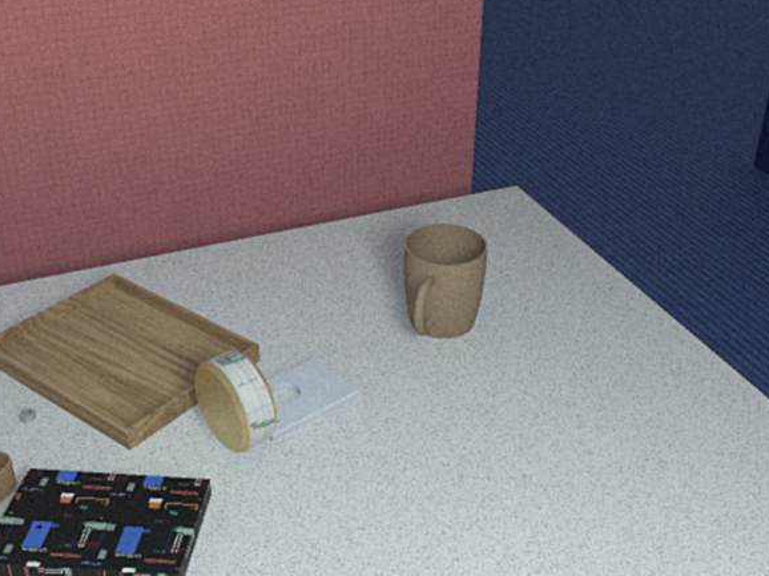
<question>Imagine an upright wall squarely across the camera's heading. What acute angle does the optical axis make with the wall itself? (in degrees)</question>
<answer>57</answer>
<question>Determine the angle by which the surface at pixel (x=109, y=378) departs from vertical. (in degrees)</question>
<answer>90</answer>
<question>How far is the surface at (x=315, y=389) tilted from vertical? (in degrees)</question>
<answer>90</answer>
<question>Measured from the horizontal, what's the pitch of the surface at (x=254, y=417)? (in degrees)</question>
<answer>75</answer>
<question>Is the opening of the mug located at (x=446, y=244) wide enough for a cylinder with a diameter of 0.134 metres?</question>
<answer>Nope</answer>
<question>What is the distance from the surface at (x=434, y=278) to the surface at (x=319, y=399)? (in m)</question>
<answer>0.166</answer>
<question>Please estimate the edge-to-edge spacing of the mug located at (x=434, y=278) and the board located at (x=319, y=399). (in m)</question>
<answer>0.086</answer>
